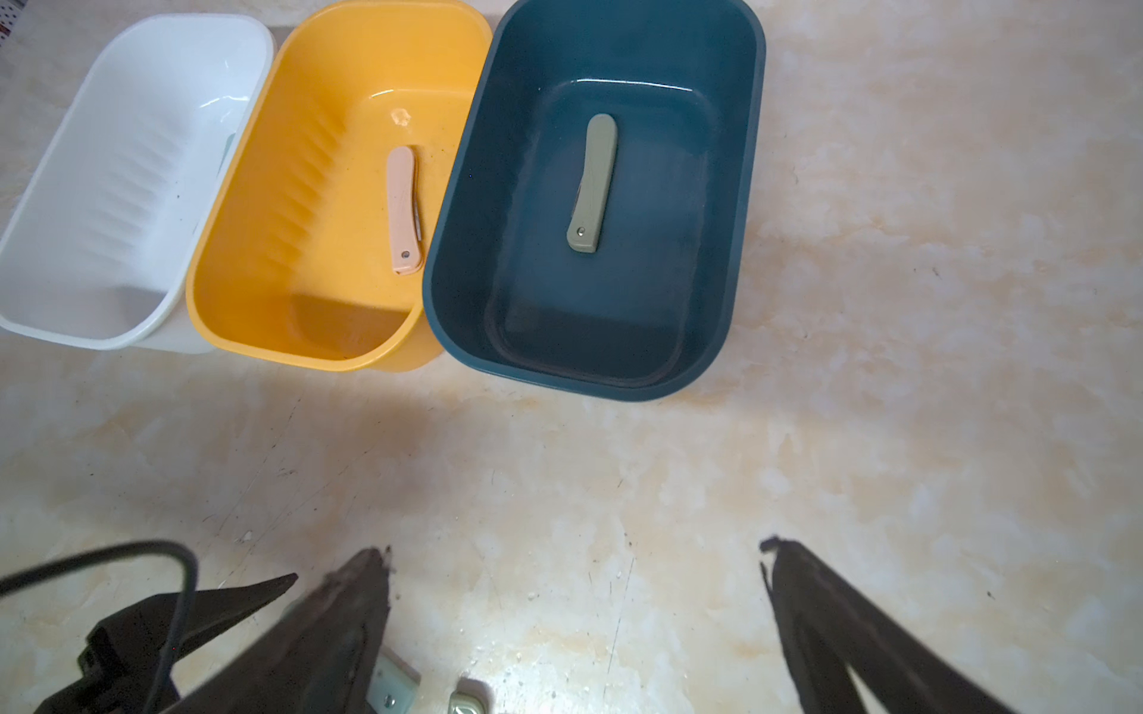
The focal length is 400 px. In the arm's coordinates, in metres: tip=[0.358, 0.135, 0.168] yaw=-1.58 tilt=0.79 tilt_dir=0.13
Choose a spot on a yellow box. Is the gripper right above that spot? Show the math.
Yellow box: pixel (299, 296)
Where the gripper would land: (609, 529)
Offset right in the picture ≈ -0.236 m
Offset up in the picture ≈ 0.152 m
Picture right, in the arm's axes = (cos(yaw), sin(yaw)) = (cos(-1.58), sin(-1.58)) = (-0.009, -1.000)
Picture up, in the arm's axes = (-sin(yaw), cos(yaw)) = (1.000, -0.009)
Move = offset right × picture right + offset up × picture up = -0.236 × (-0.009, -1.000) + 0.152 × (1.000, -0.009) = (0.154, 0.235) m
New position = tip + move = (0.358, 0.135) + (0.154, 0.235) = (0.512, 0.370) m
Distance to move = √(0.154² + 0.235²) = 0.281 m
Lined up (within 0.02 m)? 0.281 ≥ 0.02, so no
